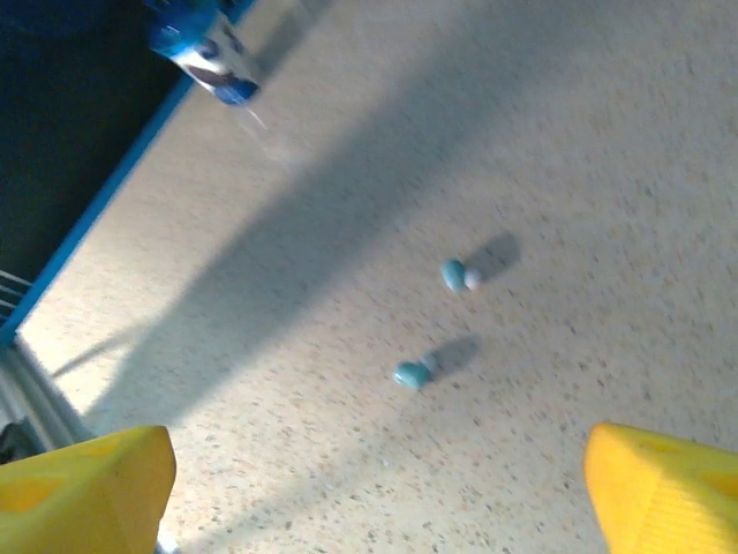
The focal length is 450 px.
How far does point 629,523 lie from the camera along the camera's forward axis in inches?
3.11

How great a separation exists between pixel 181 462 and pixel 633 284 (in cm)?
33.6

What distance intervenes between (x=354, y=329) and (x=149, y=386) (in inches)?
8.34

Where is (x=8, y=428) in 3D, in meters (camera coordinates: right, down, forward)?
(-0.373, 0.152, 0.461)

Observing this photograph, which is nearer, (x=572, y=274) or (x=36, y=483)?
(x=36, y=483)

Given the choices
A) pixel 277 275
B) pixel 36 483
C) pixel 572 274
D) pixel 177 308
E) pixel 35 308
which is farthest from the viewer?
pixel 35 308

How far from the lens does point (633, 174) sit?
0.901ft

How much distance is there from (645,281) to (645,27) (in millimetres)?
201

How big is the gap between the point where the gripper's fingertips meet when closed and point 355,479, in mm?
200

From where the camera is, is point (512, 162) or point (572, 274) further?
point (512, 162)

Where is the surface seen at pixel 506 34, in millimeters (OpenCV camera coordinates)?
(117, -212, 384)

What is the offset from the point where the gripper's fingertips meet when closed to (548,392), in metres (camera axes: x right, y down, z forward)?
(0.095, 0.026, 0.150)

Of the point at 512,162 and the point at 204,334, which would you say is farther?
the point at 204,334

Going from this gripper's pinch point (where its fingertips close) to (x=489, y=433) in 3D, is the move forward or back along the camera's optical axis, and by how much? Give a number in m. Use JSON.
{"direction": "forward", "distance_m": 0.155}

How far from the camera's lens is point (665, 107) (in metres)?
0.284

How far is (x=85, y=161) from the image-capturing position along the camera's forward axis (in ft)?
2.105

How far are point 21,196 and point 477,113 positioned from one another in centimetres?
60.3

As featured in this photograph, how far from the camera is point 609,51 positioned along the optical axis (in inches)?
12.79

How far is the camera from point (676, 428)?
0.688 feet

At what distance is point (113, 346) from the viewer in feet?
1.495

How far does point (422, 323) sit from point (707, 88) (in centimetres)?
22.9

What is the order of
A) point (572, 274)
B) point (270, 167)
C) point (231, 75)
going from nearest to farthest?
point (572, 274) < point (270, 167) < point (231, 75)

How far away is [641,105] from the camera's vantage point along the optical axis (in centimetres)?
29.3

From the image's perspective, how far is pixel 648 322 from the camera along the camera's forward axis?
0.772 ft

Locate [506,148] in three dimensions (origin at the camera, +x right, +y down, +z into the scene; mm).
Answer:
(100, -98, 330)

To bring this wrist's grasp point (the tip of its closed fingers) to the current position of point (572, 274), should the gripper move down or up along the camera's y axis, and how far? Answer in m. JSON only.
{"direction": "up", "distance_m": 0.039}

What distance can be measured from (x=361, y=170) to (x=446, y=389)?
21.1 centimetres
